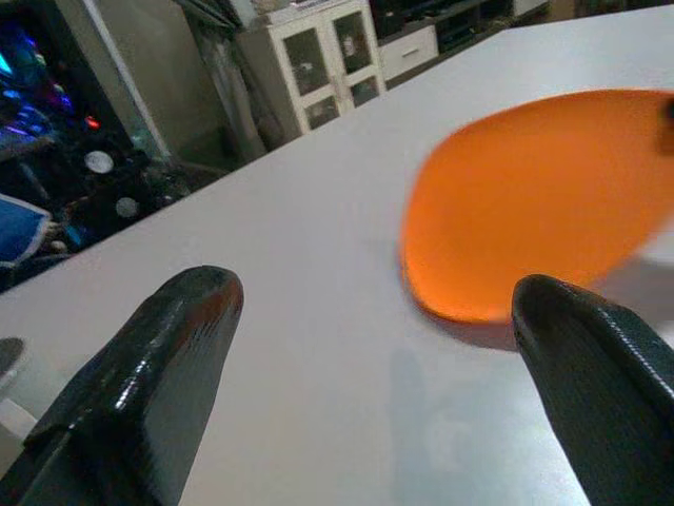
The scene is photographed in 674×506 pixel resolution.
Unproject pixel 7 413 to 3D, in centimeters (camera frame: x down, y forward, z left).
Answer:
(9.8, 25.7, 20.2)

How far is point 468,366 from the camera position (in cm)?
26.1

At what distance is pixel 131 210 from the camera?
0.939 meters

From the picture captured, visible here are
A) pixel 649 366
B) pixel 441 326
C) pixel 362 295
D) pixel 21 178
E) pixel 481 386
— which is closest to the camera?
pixel 649 366

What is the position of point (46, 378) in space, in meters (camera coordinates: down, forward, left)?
(0.085, 0.282, 0.196)

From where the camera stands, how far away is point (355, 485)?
0.219 m

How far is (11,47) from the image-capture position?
3.203ft

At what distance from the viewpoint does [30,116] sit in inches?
39.75

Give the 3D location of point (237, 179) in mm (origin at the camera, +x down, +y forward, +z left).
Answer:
(-118, 703, 171)

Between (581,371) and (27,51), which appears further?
(27,51)

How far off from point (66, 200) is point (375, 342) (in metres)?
0.846

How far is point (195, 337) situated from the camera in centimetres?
7.4

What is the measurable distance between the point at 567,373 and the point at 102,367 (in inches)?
3.07

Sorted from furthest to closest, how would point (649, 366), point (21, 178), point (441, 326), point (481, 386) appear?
point (21, 178) > point (441, 326) > point (481, 386) > point (649, 366)

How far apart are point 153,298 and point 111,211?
37.99 inches

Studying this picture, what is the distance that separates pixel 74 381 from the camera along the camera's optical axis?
6.1cm

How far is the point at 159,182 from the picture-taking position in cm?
87.2

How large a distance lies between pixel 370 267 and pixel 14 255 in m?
0.621

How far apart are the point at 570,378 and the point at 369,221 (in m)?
0.373

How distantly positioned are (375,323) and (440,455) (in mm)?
112

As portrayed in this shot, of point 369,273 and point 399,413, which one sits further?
point 369,273

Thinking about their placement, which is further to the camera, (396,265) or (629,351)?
(396,265)

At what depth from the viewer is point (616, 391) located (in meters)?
0.065
